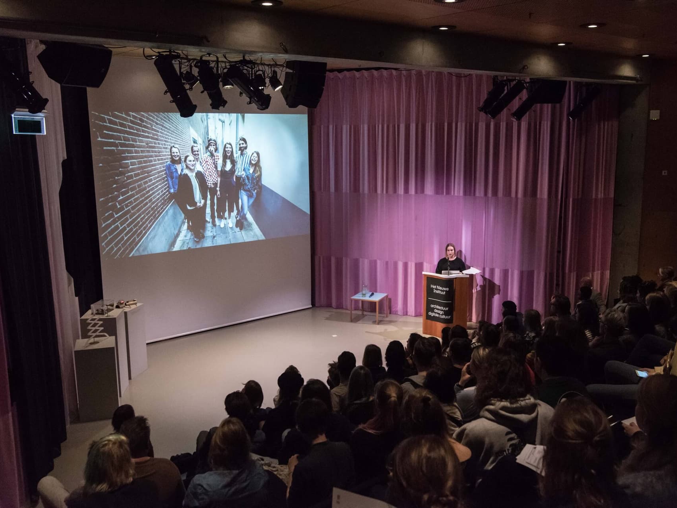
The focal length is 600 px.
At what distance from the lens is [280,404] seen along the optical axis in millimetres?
3973

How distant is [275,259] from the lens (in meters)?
9.17

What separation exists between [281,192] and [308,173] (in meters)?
0.67

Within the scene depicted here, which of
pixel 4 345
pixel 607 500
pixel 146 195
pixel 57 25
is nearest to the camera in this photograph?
pixel 607 500

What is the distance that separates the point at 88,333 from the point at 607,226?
21.5 feet

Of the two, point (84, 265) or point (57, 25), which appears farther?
point (84, 265)

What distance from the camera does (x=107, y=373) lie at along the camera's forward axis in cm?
576

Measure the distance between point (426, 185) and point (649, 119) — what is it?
9.90 ft

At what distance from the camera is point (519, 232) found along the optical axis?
8123mm

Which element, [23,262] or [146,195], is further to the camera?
[146,195]

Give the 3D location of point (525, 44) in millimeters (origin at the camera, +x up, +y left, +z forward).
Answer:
(2140, -1915, 6097)

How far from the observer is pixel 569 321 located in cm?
357

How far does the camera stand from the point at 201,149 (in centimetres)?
801

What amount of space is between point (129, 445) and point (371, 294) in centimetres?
626

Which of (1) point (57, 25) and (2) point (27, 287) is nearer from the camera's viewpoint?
(1) point (57, 25)

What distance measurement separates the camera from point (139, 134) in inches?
292

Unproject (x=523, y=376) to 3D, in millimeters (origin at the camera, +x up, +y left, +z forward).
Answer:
(-559, -847, 2725)

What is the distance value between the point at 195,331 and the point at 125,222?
6.14 feet

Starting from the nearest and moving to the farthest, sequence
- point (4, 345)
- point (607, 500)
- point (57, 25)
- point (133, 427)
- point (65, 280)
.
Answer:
point (607, 500) → point (133, 427) → point (57, 25) → point (4, 345) → point (65, 280)

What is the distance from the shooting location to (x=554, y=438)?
1.95m

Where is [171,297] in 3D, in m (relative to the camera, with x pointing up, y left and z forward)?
(-0.58, 2.22, 8.05)

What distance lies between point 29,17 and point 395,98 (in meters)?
5.95

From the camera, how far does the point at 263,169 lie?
8.75m
